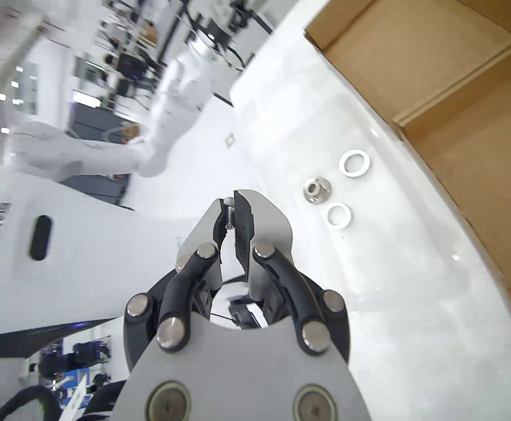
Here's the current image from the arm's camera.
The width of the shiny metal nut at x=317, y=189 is 5cm.
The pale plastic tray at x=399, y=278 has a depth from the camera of 27cm.
